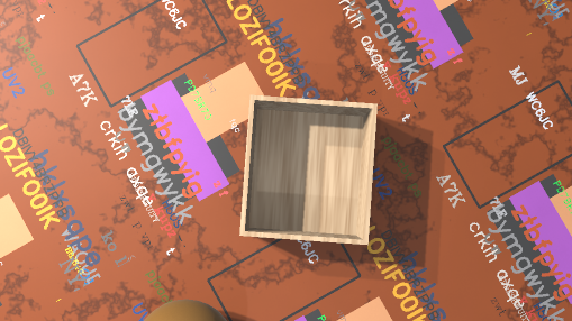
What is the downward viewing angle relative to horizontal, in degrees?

86 degrees

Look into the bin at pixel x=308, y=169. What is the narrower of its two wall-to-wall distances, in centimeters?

7cm

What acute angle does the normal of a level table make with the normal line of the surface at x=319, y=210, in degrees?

0 degrees

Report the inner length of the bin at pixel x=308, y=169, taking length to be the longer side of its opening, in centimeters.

7cm

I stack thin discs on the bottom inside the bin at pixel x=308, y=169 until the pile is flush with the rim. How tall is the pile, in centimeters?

3cm

